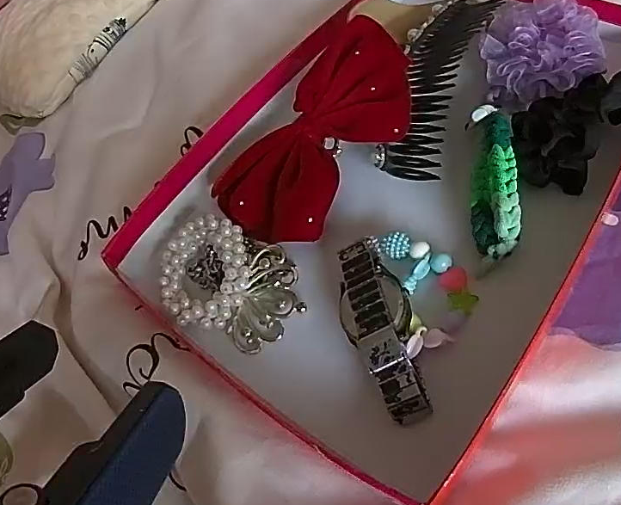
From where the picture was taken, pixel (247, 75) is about 36.3 centimeters away.
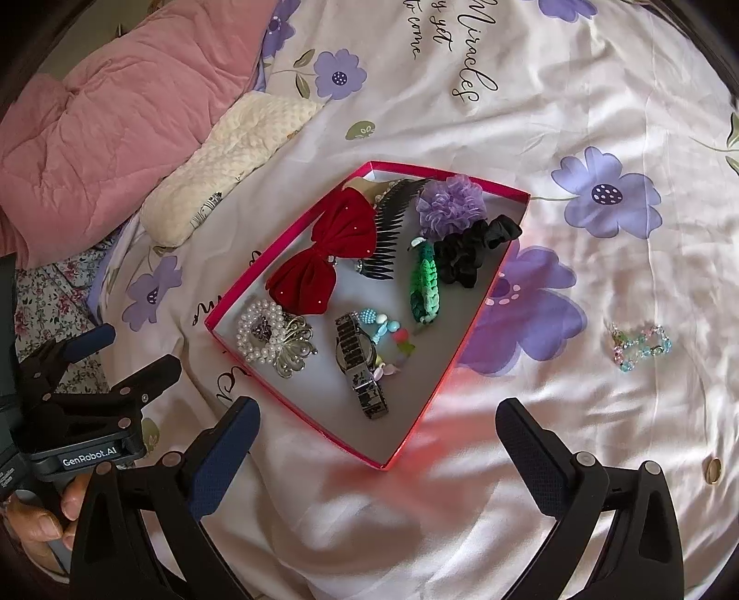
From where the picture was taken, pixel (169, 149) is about 39.2 centimeters away.
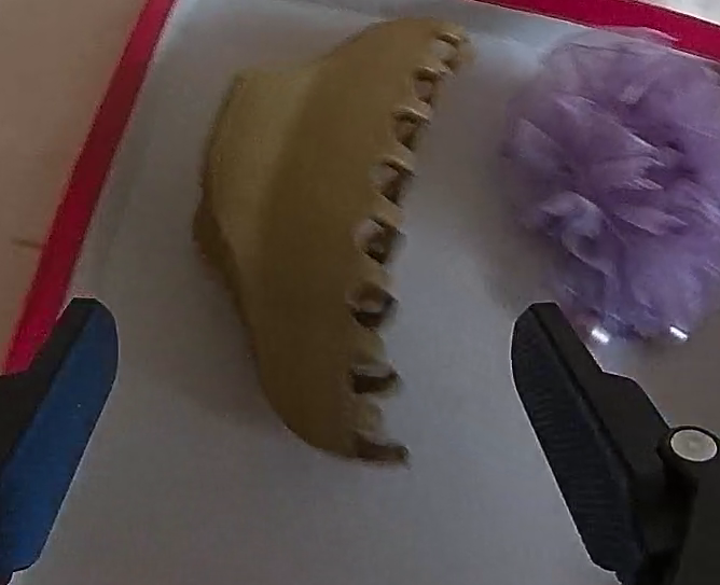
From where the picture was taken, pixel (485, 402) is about 16.1 centimeters away.
